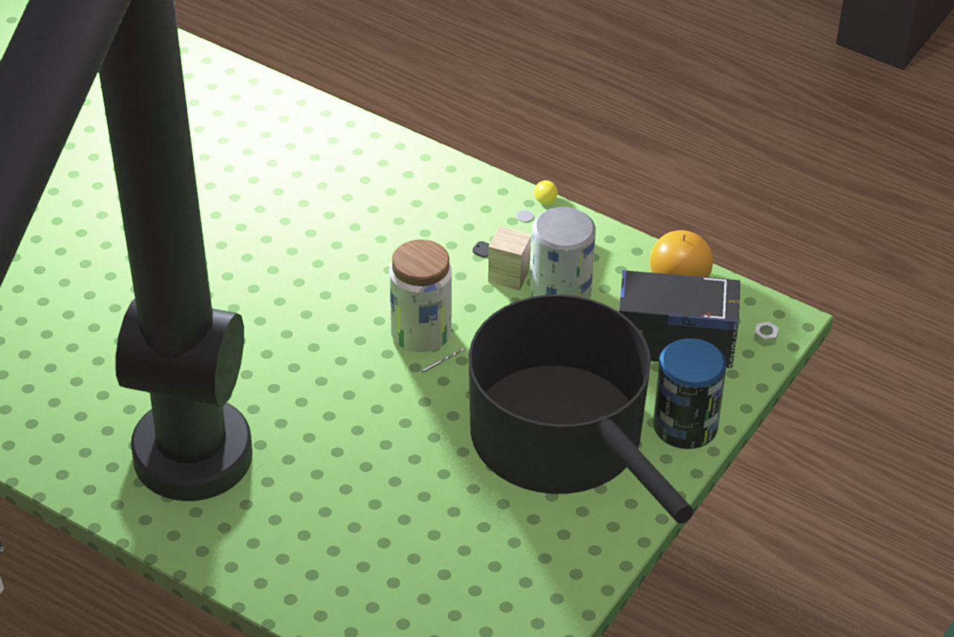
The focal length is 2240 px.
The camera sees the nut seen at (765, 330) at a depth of 2.64 meters.
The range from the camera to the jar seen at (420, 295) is 2.54 meters.
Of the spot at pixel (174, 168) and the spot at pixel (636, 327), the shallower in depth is the spot at pixel (174, 168).
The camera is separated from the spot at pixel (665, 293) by 2.58 meters.
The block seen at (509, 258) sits 2.66 meters from the camera.
